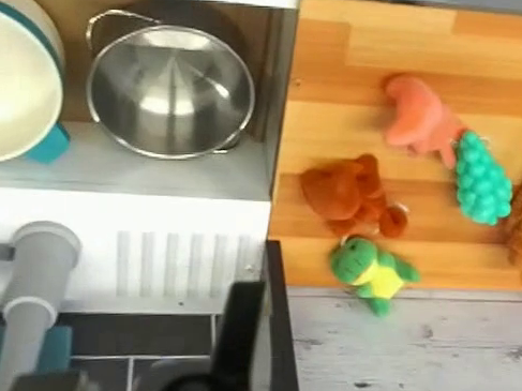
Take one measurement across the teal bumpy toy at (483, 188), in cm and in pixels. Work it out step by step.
Real size ≈ 6.1 cm
Opposite edges: (483, 141), (483, 224)
Apparent size = 224 - 141 = 83 px
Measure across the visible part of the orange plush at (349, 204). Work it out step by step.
Real size ≈ 4.7 cm
Opposite edges: (324, 218), (381, 187)
Apparent size = √((381 - 324)² + (218 - 187)²) = 65 px
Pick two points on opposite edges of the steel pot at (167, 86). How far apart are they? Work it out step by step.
Real size ≈ 11.8 cm
Opposite edges: (87, 78), (252, 78)
Apparent size = 252 - 87 = 165 px
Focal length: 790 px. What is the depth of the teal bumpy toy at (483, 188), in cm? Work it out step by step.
Distance from the camera = focal length · real size / apparent size = 790 · 6.1 / 83 = 58.1 cm
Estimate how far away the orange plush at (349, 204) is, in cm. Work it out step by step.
Distance from the camera = focal length · real size / apparent size = 790 · 4.7 / 65 = 57.1 cm
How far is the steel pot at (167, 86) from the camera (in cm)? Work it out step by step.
Distance from the camera = focal length · real size / apparent size = 790 · 11.8 / 165 = 56.5 cm
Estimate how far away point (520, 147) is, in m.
0.596
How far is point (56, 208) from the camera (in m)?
0.573
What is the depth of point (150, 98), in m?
0.600
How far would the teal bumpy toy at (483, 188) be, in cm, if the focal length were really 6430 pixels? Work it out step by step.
Distance from the camera = focal length · real size / apparent size = 6430 · 6.1 / 83 = 472.6 cm
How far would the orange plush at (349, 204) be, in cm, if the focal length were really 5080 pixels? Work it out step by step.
Distance from the camera = focal length · real size / apparent size = 5080 · 4.7 / 65 = 367.3 cm
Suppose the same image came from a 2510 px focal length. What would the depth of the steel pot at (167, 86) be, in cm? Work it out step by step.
Distance from the camera = focal length · real size / apparent size = 2510 · 11.8 / 165 = 179.5 cm
